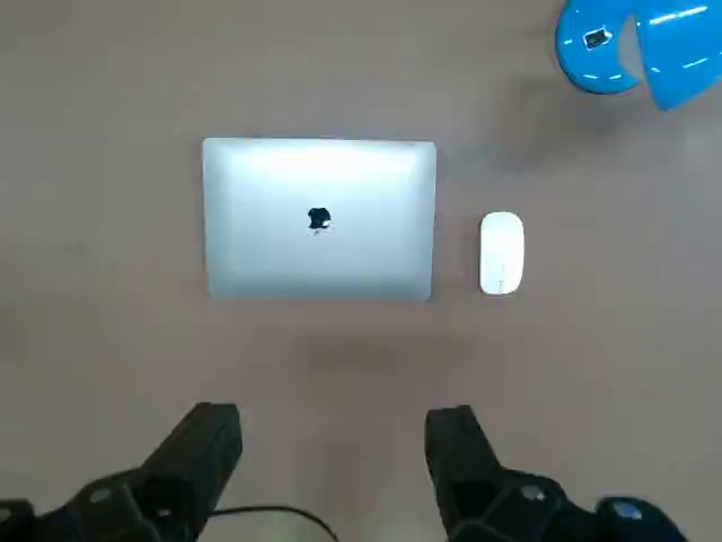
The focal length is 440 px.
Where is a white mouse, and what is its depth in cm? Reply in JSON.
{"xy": [501, 252], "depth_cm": 58.9}
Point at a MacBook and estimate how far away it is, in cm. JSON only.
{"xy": [319, 220], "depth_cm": 58.2}
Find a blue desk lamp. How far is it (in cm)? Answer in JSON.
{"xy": [602, 44], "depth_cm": 54.4}
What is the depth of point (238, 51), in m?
0.55
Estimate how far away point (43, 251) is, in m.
0.59
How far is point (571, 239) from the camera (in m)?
0.60
